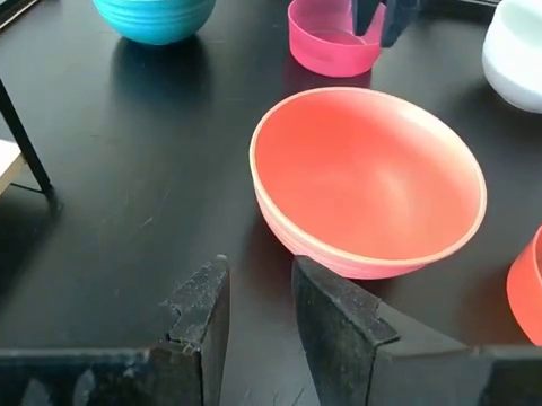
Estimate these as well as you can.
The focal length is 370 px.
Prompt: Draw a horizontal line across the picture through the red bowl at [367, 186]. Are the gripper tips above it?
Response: Nope.

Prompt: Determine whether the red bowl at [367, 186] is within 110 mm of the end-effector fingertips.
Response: Nope.

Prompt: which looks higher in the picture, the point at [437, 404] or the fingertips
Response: The fingertips.

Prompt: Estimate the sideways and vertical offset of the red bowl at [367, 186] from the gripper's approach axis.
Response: Right 105 mm, down 33 mm.

